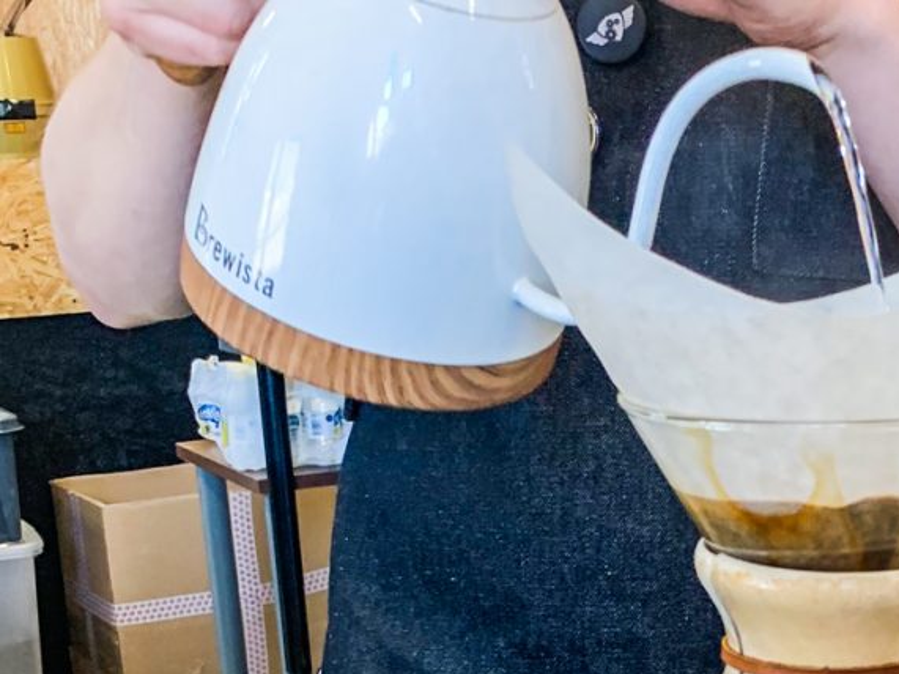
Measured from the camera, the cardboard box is 2.83 m away.
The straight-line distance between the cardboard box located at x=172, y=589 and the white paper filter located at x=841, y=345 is 2.01 m.
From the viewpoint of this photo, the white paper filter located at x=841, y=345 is 0.94 m away.
